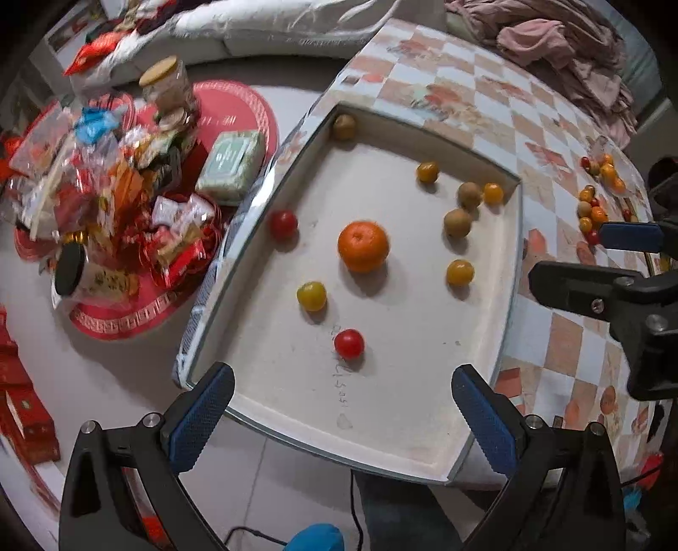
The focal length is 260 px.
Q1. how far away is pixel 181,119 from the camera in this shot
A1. 16.3 inches.

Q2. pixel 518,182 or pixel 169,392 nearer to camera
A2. Pixel 518,182.

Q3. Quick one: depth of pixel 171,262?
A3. 14.6 inches.

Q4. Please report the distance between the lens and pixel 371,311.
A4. 7.9 inches.

